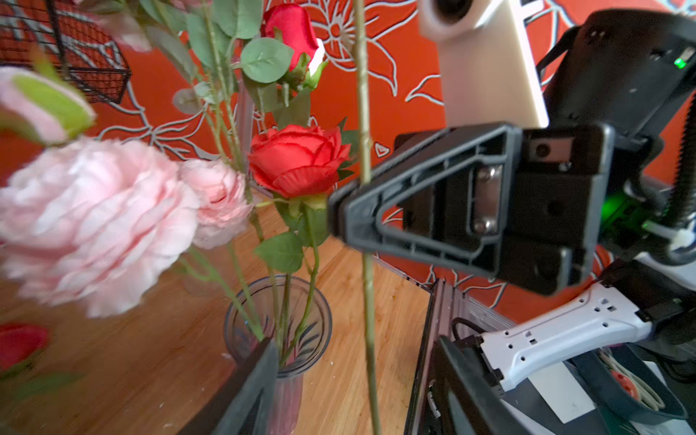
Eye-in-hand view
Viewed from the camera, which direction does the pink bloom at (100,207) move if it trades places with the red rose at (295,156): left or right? Right.
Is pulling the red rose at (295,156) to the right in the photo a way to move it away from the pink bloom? Yes.
